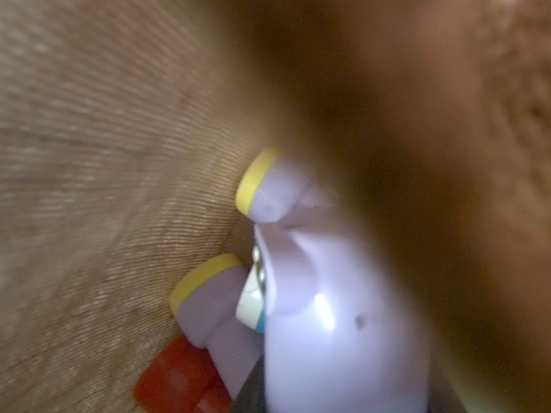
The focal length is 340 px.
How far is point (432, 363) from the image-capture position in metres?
0.07

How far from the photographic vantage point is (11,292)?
11.5 centimetres

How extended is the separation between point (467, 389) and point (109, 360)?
16.6 centimetres

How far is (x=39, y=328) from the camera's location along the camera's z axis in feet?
0.45

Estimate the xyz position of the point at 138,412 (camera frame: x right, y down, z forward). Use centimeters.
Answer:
(-7.3, 10.7, 22.2)

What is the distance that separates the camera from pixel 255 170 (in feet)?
0.67

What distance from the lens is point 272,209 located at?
19.7 centimetres

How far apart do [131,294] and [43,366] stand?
0.119ft

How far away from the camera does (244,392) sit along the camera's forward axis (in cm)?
8.4

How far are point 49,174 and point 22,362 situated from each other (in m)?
0.08

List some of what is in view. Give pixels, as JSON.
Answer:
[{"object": "lilac flashlight", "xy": [342, 373]}]

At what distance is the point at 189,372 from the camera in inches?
8.62

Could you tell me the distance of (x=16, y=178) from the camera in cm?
9.0

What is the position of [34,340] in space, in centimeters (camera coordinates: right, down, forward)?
(-7.9, 4.1, 13.9)
